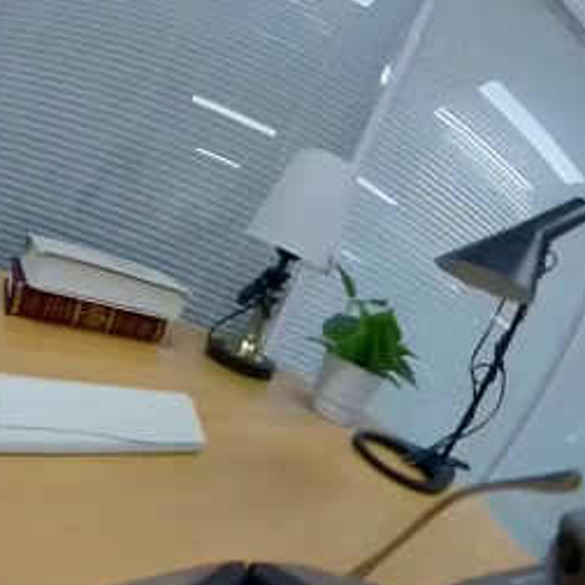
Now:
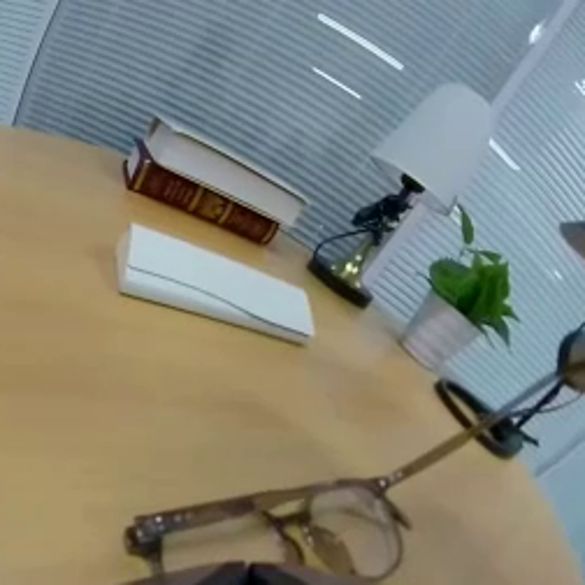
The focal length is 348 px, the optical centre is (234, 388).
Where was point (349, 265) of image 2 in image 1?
[245, 343]
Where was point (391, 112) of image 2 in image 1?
[267, 177]
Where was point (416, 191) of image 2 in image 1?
[293, 260]
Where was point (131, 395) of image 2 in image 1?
[1, 576]
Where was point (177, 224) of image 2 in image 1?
[56, 346]
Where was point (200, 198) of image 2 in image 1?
[81, 311]
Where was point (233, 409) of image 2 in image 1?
[115, 560]
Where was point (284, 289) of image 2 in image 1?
[166, 400]
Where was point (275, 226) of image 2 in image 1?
[162, 322]
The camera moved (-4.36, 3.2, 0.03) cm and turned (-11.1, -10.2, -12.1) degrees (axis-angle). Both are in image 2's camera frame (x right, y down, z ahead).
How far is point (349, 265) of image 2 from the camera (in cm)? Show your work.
In image 1: (245, 343)
Lens distortion: too large to triangulate
Depth by eye ≈ 56.0 cm
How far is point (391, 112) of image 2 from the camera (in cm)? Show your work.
In image 1: (267, 177)
Lens distortion: too large to triangulate
Depth by eye ≈ 64.7 cm
